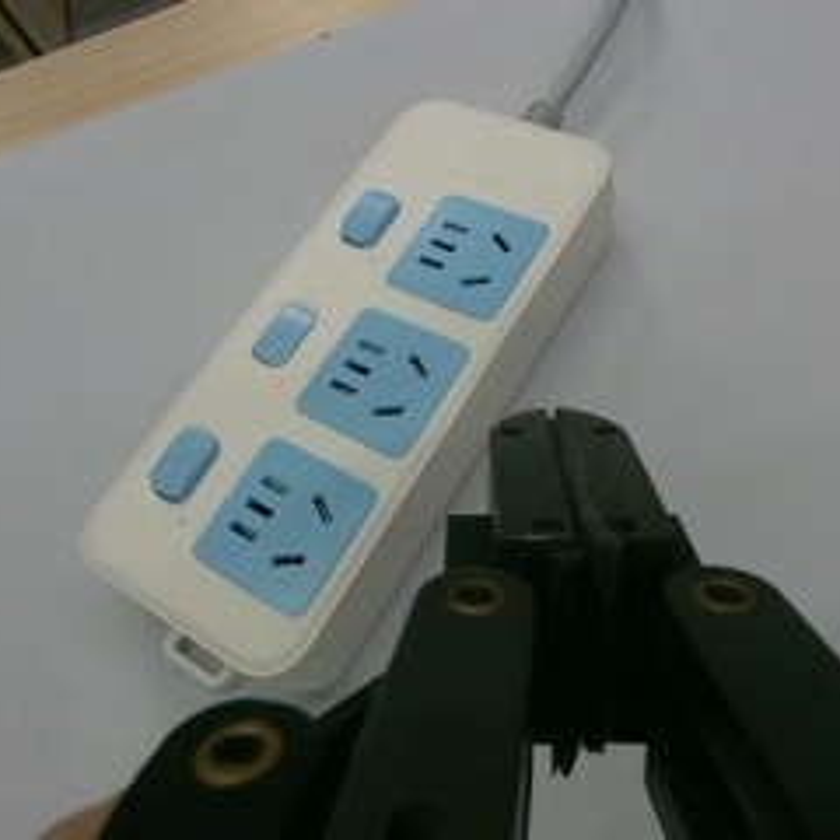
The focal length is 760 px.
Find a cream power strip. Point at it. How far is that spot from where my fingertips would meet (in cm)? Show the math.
Where the fingertips would meet: at (555, 471), depth ≈ 11.4 cm
Cream power strip: at (362, 404), depth ≈ 18.7 cm
Ahead = object depth - fingertip depth = 18.7 - 11.4 = 7.3 cm
Right of the fingertips ≈ -4.1 cm
Down from the fingertips ≈ -1.2 cm
Distance = √(ahead² + right² + down²) = √(7.3² + (-4.1)² + (-1.2)²) = 8.5 cm
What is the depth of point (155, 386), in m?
0.238
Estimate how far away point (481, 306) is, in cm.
19.4
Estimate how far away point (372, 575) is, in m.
0.176
